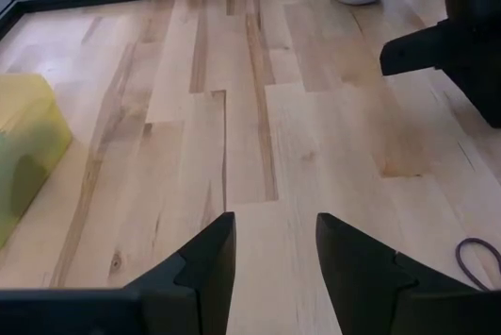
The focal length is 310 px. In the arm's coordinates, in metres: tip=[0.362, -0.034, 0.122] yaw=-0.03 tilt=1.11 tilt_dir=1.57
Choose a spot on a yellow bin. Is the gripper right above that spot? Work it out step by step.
Yellow bin: at (3, 103)
Spot straight below the gripper: (278, 326)
Error right in the picture ≈ -0.262 m
Error up in the picture ≈ 0.197 m
Picture right, in the arm's axes = (cos(yaw), sin(yaw)) = (cos(-0.03), sin(-0.03)) = (1.000, -0.030)
Picture up, in the arm's axes = (-sin(yaw), cos(yaw)) = (0.030, 1.000)
Move = error right × picture right + error up × picture up = -0.262 × (1.000, -0.030) + 0.197 × (0.030, 1.000) = (-0.256, 0.205) m
Goal = tip + move = (0.362, -0.034) + (-0.256, 0.205) = (0.106, 0.171) m
Length of the move = √((-0.256)² + 0.205²) = 0.328 m
Lined up (within 0.02 m)? 0.328 ≥ 0.02, so no
